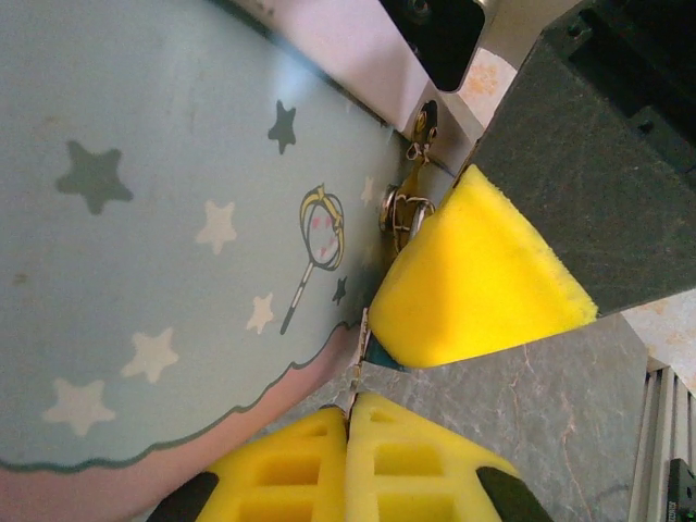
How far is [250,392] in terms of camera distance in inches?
2.81

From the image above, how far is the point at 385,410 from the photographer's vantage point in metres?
0.085

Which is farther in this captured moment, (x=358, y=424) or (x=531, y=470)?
(x=531, y=470)

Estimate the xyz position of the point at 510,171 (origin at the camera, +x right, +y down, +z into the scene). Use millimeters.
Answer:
(32, -17, 82)

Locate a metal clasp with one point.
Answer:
[408, 207]

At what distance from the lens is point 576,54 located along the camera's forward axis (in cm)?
8.0

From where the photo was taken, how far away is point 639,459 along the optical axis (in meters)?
0.421

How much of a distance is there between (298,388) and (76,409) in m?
0.045

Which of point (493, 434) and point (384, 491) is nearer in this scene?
point (384, 491)

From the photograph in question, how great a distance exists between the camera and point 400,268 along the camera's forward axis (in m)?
0.093

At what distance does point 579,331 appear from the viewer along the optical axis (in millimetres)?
493

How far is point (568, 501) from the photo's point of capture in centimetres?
31.2

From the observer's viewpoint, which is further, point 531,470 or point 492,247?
point 531,470

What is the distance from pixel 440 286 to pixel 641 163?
43mm

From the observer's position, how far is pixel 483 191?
8.1 cm

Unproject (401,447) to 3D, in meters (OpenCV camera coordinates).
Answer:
(0.010, 0.031, 0.071)

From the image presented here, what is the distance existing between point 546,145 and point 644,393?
2.047ft

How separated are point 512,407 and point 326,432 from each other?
0.985 feet
